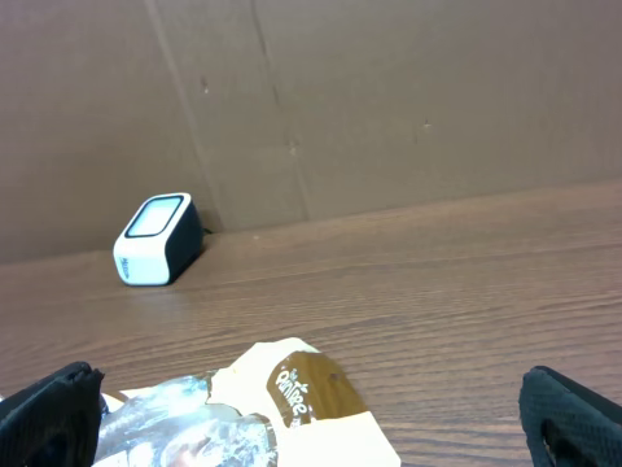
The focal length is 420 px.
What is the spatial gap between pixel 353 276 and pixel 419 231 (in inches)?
4.76

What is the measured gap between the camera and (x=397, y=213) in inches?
23.90

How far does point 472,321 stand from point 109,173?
0.60 meters

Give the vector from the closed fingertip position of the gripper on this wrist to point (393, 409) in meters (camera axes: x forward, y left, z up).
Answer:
(0.211, -0.058, -0.094)

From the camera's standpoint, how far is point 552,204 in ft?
1.71

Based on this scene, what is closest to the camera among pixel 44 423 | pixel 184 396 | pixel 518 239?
pixel 44 423

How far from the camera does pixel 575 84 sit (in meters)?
0.50

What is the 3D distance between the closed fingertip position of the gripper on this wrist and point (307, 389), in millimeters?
216

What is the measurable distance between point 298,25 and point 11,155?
0.55 meters

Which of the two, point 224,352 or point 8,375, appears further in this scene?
point 8,375

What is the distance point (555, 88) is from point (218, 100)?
44.4 centimetres

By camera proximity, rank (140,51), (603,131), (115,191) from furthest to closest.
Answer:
1. (115,191)
2. (140,51)
3. (603,131)

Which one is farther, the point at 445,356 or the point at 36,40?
the point at 36,40

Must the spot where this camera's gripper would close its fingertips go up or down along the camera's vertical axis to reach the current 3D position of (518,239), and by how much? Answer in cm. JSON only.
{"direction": "up", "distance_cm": 2.8}

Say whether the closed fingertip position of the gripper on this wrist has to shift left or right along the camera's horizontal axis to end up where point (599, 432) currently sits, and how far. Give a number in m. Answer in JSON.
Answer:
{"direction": "right", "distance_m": 0.046}

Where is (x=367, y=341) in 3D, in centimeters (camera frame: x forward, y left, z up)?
(37.7, -5.1, -9.7)

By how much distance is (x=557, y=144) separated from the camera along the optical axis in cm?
53.6

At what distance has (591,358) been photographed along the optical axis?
30.2 cm

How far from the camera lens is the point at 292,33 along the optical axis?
1.775ft

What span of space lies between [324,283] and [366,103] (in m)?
0.25

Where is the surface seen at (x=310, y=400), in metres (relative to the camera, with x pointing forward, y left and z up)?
(0.289, 0.000, -0.114)

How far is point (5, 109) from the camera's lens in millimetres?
685

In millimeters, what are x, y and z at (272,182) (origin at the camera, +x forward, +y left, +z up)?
(644, 58, 78)

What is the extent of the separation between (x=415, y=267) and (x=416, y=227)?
9.8cm

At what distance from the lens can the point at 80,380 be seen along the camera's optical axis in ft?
0.29

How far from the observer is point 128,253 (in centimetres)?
56.9
